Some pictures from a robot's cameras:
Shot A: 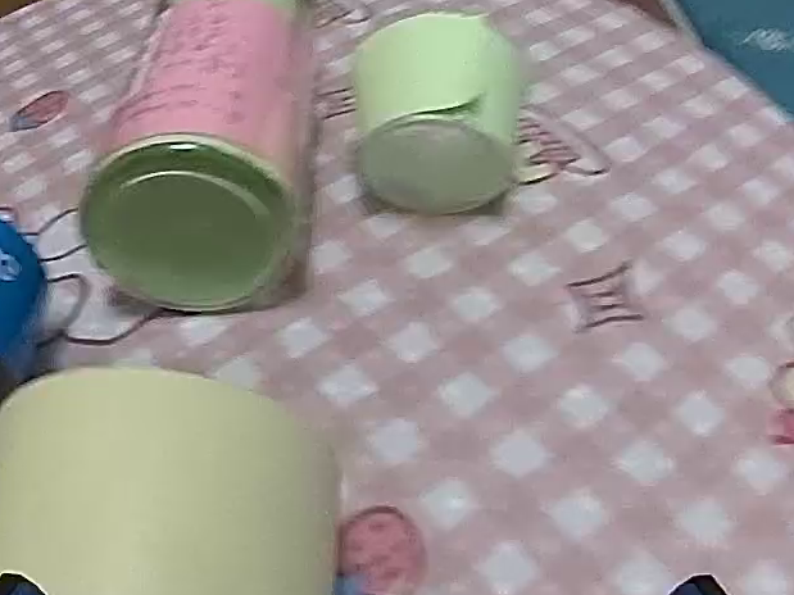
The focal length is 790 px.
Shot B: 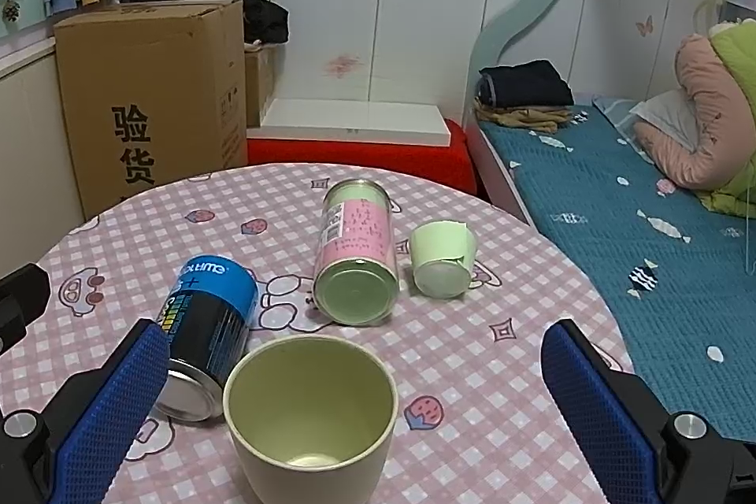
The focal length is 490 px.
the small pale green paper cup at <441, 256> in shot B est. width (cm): 5.5
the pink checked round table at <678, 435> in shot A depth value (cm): 20.7
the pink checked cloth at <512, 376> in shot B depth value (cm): 33.9
